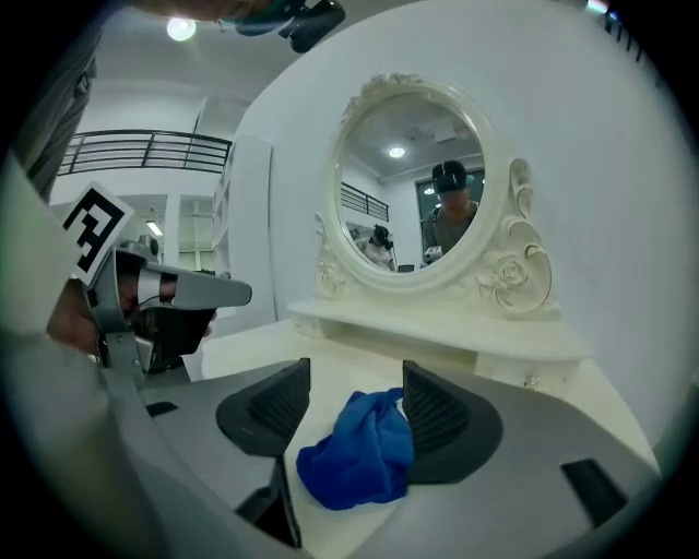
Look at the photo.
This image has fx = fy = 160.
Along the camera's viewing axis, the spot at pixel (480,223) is 29 centimetres out.
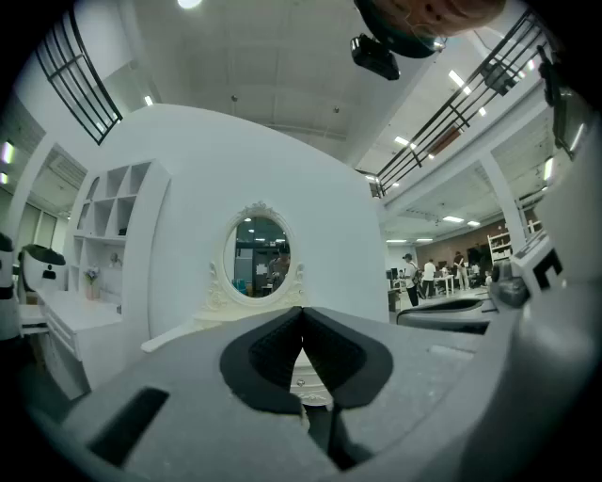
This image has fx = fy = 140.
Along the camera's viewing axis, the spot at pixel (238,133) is 122 centimetres out.
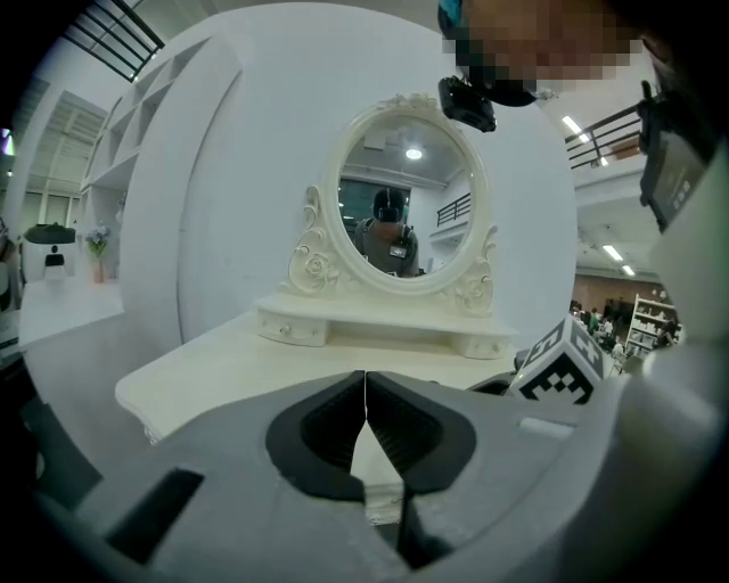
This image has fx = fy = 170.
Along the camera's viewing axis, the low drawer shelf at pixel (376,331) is 52 centimetres out.
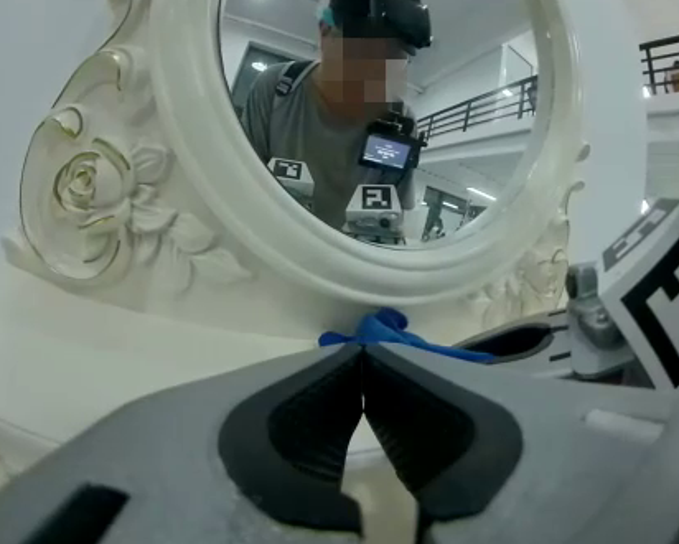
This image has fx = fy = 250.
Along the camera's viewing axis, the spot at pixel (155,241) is 19 centimetres out.
